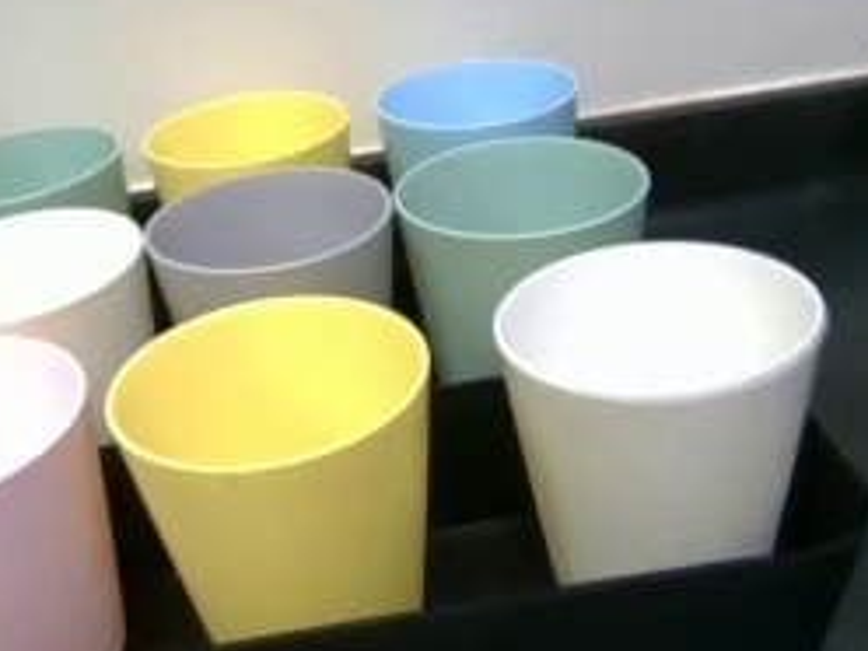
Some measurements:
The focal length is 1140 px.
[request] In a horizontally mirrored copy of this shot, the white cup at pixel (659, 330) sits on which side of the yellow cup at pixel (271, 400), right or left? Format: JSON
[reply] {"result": "left"}
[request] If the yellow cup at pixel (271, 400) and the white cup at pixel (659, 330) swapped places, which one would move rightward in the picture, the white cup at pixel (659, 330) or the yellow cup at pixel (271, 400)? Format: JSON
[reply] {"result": "the yellow cup"}
